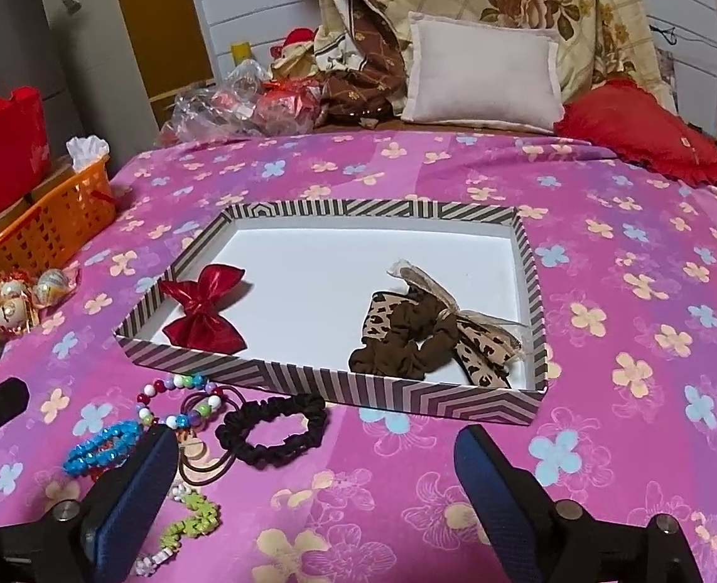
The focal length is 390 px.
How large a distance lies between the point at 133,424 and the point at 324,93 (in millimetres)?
925

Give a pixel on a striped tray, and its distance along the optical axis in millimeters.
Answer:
[332,385], 242 millimeters

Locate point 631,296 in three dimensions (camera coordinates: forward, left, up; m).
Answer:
(0.304, -0.263, 0.002)

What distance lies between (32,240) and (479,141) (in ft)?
2.44

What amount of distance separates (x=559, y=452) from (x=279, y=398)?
0.19 metres

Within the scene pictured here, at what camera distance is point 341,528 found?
7.33 inches

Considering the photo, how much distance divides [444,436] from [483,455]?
14.2 cm

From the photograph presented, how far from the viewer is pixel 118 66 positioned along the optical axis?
3.850ft

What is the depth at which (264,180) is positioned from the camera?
59.7 centimetres

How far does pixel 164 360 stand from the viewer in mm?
278

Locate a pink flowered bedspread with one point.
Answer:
(652, 281)

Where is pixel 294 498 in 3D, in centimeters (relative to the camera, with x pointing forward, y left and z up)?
(20.2, 3.6, -12.1)

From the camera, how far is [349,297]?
339 mm

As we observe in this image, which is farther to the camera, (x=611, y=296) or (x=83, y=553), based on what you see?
(x=611, y=296)

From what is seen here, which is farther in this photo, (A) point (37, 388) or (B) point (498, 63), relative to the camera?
(B) point (498, 63)

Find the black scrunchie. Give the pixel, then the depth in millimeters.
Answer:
(275, 427), 243 millimeters

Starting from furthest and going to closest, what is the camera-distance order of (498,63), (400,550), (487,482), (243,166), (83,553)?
(498,63) > (243,166) > (400,550) > (487,482) > (83,553)

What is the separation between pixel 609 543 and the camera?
0.188 feet

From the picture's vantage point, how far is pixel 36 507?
185 mm

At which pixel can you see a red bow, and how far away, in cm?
[206, 313], 31.6 cm

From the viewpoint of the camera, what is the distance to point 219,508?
0.648 feet

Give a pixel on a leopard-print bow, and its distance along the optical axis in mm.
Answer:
[439,335], 260 mm
